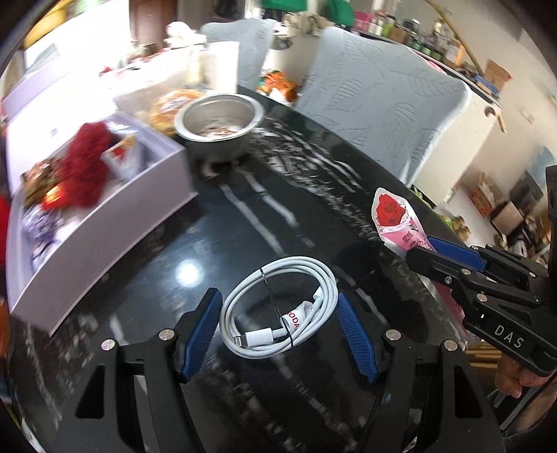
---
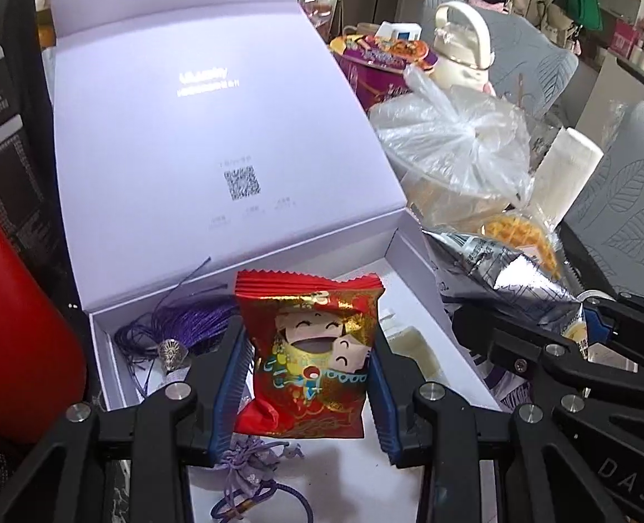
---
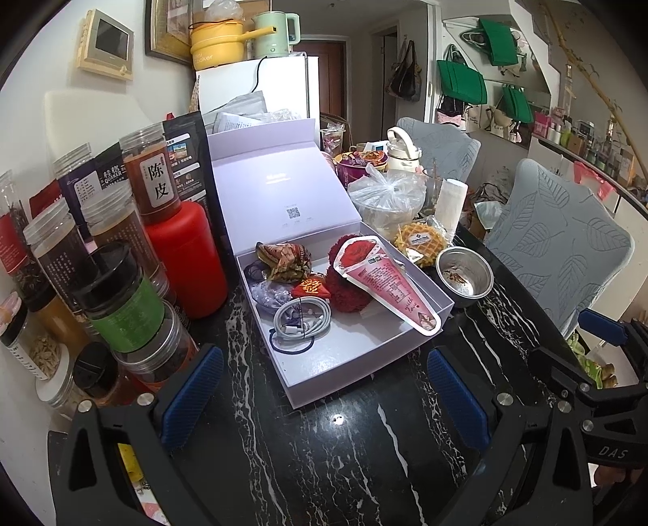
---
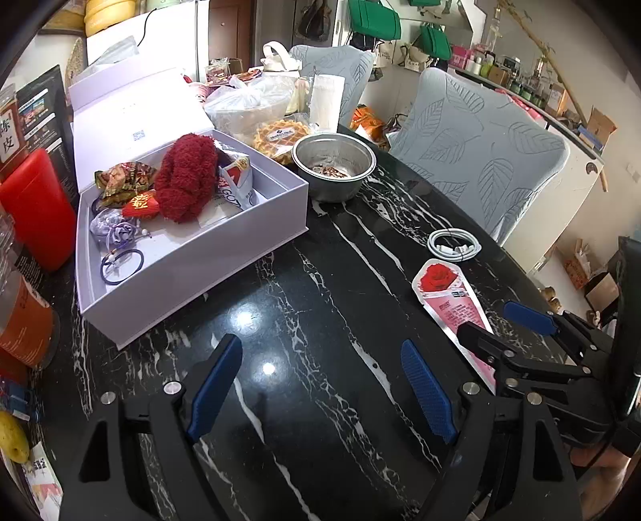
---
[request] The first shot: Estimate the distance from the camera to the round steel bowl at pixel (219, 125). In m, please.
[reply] 0.25 m
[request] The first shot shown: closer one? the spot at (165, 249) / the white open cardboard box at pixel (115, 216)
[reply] The white open cardboard box at pixel (115, 216)
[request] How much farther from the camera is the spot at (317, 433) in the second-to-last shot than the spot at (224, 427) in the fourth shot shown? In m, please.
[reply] 0.09 m
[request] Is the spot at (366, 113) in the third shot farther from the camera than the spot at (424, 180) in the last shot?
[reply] Yes
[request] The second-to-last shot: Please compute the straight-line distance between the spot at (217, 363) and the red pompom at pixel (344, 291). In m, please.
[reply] 0.22 m
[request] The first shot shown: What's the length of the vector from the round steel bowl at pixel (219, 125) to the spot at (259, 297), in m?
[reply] 0.23 m
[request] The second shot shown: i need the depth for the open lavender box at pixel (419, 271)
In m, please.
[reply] 0.25 m
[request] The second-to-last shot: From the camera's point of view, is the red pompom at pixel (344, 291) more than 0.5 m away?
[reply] No
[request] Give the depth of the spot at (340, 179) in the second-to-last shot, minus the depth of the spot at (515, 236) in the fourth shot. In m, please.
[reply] -0.62 m
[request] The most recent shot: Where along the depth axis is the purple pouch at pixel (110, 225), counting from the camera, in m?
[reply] 0.19 m
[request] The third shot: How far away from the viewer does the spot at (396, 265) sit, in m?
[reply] 0.30 m
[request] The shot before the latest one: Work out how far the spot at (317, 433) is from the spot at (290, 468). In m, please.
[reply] 0.05 m
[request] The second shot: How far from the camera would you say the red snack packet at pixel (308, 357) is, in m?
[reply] 0.10 m
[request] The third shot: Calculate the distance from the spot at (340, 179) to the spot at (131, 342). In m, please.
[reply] 0.55 m
